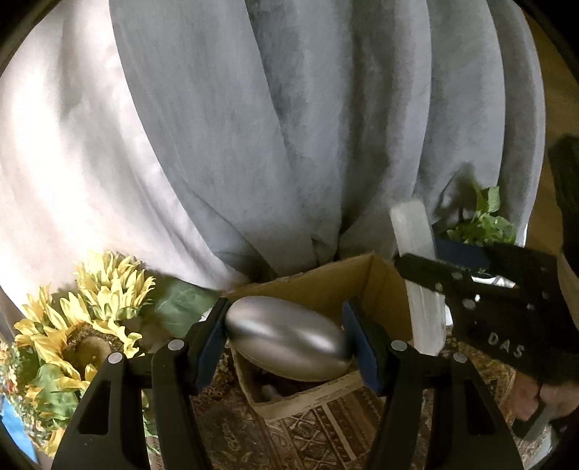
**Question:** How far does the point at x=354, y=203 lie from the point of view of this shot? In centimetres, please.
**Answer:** Estimated at 29.3 centimetres.

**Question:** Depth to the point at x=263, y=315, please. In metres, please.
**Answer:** Maybe 0.091 metres.

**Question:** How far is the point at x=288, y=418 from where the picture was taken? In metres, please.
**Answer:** The point at x=288, y=418 sits about 0.251 metres away.

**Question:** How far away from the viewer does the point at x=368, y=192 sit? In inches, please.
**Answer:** Maybe 10.2 inches.

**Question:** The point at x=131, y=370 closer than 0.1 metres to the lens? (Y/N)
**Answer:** Y

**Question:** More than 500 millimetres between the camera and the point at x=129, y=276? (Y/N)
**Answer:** N

